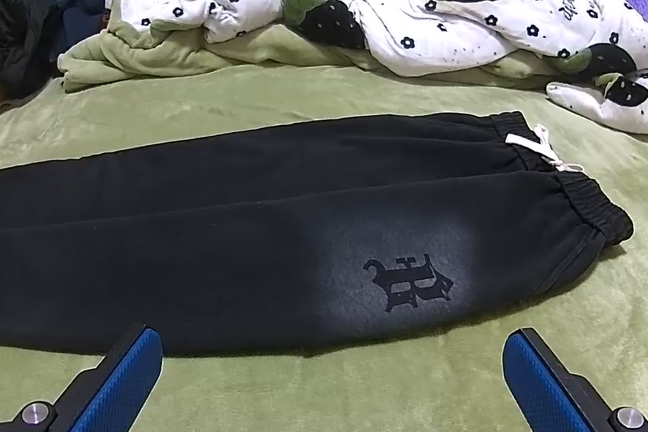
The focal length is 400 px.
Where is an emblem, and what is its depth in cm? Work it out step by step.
Location: (408, 282)
Edge pixels: (376, 286), (447, 276)
Size in the image = sqrt((447 - 376)**2 + (286 - 276)**2) = 72 px
True size ~ 6.2 cm
Depth = focal length * true size / size in the image = 400 * 6.2 / 72 = 34.4 cm
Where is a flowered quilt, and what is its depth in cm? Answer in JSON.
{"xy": [457, 25], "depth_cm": 70.9}
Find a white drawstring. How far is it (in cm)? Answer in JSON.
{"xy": [540, 148], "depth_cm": 44.7}
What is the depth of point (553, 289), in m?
0.33
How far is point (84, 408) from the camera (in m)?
0.07
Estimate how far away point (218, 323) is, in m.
0.30
